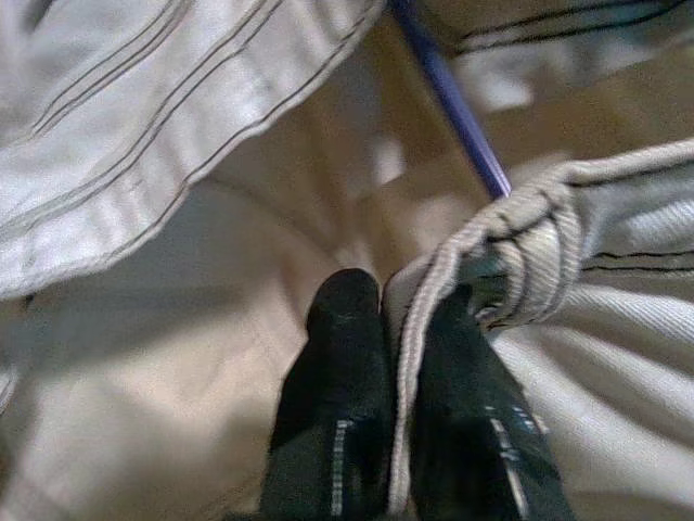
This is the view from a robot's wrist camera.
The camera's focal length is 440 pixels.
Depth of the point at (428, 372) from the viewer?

0.063 m

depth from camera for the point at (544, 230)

0.072 m

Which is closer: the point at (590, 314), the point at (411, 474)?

The point at (411, 474)

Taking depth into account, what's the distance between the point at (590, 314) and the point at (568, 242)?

0.024 m

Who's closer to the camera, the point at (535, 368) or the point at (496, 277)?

The point at (496, 277)

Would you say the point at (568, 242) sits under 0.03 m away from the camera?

No

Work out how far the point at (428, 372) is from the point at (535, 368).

0.043 m

